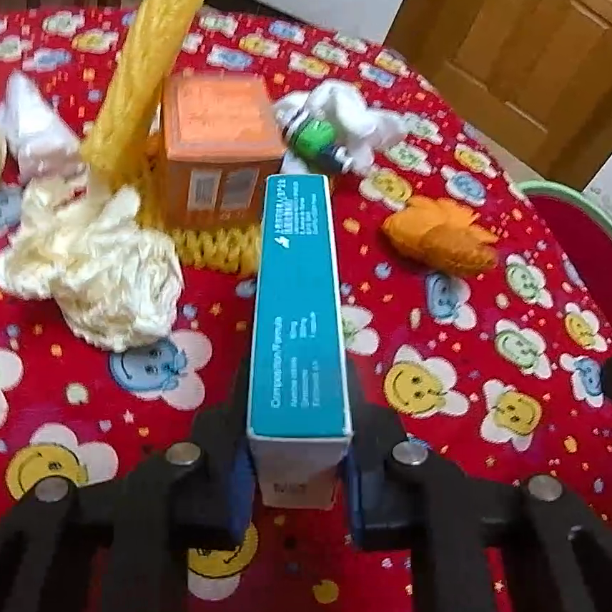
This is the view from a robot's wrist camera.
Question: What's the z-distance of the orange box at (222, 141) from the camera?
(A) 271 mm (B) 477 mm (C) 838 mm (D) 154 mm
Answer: D

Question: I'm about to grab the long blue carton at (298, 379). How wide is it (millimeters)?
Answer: 19 mm.

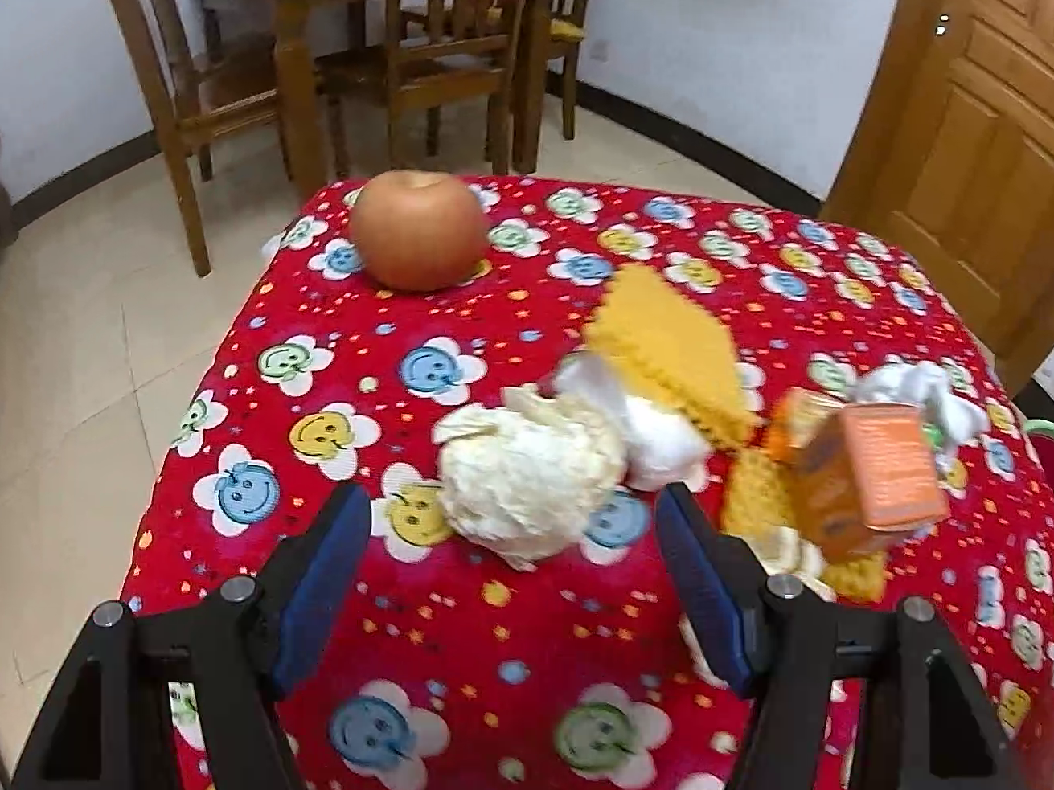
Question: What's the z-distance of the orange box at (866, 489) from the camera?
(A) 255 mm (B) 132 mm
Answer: B

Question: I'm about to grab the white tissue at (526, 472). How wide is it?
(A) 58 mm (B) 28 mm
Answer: A

